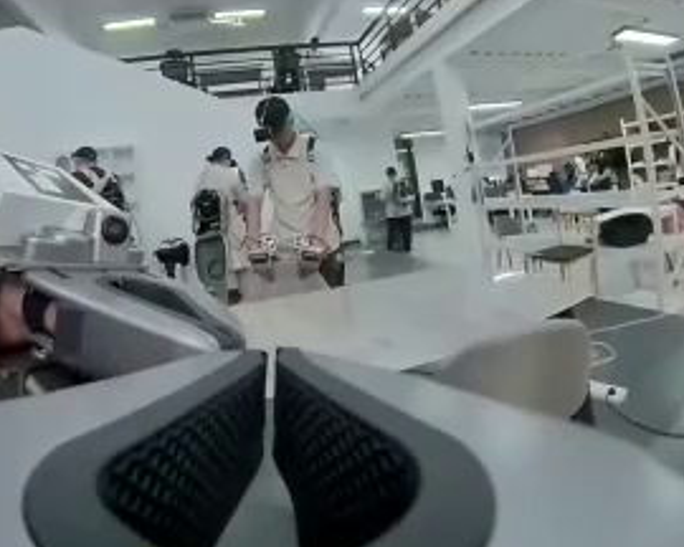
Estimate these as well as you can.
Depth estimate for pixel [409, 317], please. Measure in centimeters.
Approx. 108 cm.
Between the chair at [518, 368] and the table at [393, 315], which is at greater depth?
The table.
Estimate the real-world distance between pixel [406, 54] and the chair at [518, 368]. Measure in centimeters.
Approx. 474 cm.
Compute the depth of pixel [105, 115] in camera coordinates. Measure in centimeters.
Approx. 365 cm.
